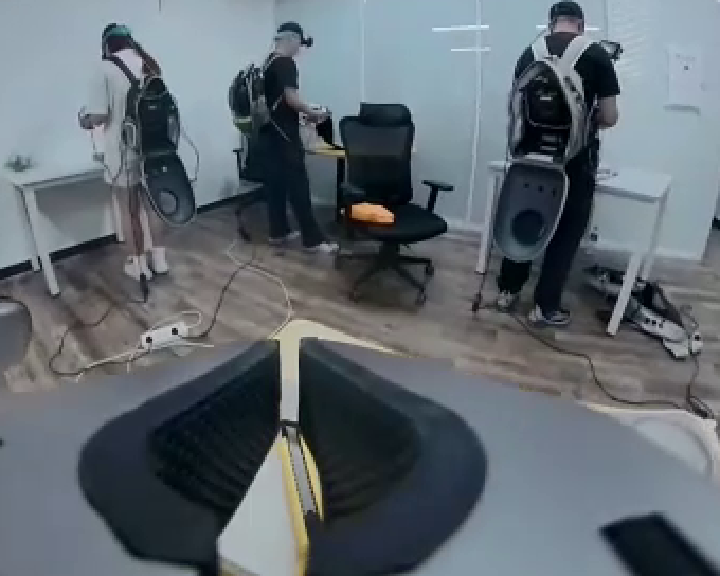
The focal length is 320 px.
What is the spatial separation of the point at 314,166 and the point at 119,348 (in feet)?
8.377

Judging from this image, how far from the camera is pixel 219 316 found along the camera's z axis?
5.058 feet

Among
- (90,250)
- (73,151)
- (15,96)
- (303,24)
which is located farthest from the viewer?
(303,24)

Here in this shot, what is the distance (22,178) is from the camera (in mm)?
1104

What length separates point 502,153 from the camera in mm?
2452

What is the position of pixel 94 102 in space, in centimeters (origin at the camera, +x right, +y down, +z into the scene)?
(-134.4, -86.9, 108.2)

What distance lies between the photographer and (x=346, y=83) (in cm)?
258.9

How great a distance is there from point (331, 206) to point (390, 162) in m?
1.530

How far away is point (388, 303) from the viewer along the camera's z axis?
1.793 m

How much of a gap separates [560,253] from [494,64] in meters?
1.685

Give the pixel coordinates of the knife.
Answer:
(301, 481)

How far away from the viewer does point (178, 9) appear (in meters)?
1.708

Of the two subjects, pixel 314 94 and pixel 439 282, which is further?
pixel 314 94

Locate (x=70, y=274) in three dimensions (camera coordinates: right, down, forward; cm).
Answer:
(-186.0, 3.9, 162.2)

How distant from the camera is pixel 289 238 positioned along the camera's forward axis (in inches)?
96.53

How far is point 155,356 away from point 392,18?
3.027m

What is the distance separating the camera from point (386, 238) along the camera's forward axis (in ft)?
5.206

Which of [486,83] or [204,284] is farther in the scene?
[486,83]
